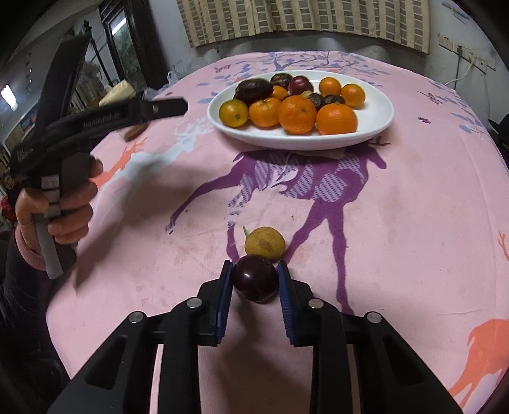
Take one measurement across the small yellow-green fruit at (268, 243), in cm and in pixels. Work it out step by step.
Physical size ≈ 2.8 cm
Endpoints: (244, 245), (285, 243)
Size in the image = √((285 − 244)² + (245 − 243)²) = 41 px
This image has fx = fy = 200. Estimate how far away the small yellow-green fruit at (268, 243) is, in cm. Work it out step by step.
Distance = focal length × physical size / size in the image = 200 × 2.8 / 41 = 13.7 cm
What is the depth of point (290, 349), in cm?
9.8
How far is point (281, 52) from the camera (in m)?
0.516
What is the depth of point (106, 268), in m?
0.157
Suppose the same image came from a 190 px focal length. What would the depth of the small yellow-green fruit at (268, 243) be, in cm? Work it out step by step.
Distance = focal length × physical size / size in the image = 190 × 2.8 / 41 = 13.0 cm
